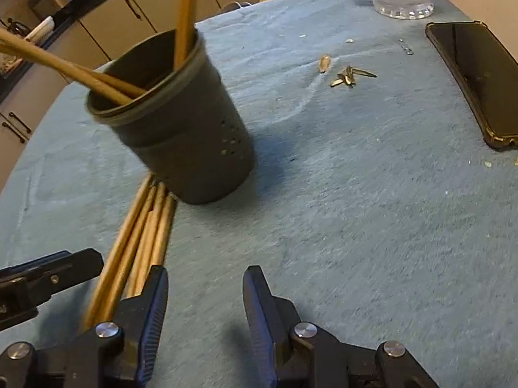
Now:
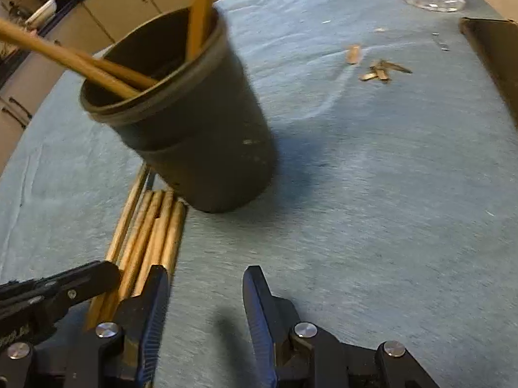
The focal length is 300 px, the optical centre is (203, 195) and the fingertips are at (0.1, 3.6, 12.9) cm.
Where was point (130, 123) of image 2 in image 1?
[127, 124]
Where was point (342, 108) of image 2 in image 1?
[312, 111]
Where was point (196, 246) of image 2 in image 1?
[183, 233]
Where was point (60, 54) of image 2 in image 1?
[66, 67]
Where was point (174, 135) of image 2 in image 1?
[163, 133]
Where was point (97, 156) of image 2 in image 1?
[97, 162]
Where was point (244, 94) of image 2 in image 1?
[220, 98]
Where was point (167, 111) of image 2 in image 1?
[157, 113]
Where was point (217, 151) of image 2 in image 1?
[198, 148]
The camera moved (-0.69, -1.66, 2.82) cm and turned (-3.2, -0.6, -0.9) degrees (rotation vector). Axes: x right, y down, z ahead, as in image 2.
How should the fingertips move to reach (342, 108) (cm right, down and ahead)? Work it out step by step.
Match in image 1: (312, 111)
Lens distortion: too large to triangulate
Depth ≈ 18.2 cm
Right of the camera ≈ 9.4 cm
Down from the camera ≈ -6.0 cm
From the fingertips = (right, down, depth) - fingertips = (9.4, -6.0, 18.2) - (0.1, 3.6, 12.9) = (9.3, -9.6, 5.3) cm
If I closed now, would that point be between the fingertips? no
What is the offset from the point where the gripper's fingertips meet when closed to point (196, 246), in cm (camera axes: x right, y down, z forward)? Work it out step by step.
Match in image 1: (183, 233)
Lens distortion: small
With the camera's turn undone = (183, 233) rotated by (3.2, 0.6, 0.9) degrees = (186, 216)
Parallax in y = 216 - 246 = -30 px
Pixels from centre = 216 - 195 = 21 px
Depth = (focal length · move down - pixels from centre · move ahead) / parallax = (300 · (-1.66) - 21 · 2.82) / (-30) = (-498 - 59.22) / (-30) = -557.22 / (-30) = 18.6 cm
Right of the camera = (x - centre x) · depth / focal length = (196 - 203) · 18.6 / 300 = -0.4 cm
Down from the camera = (y - centre y) · depth / focal length = (246 - 195) · 18.6 / 300 = 3.2 cm
From the fingertips = (right, down, depth) - fingertips = (-0.4, 3.2, 18.6) - (0.1, 3.6, 12.9) = (-0.5, -0.4, 5.7) cm
If I closed now, would that point be between the fingertips? no
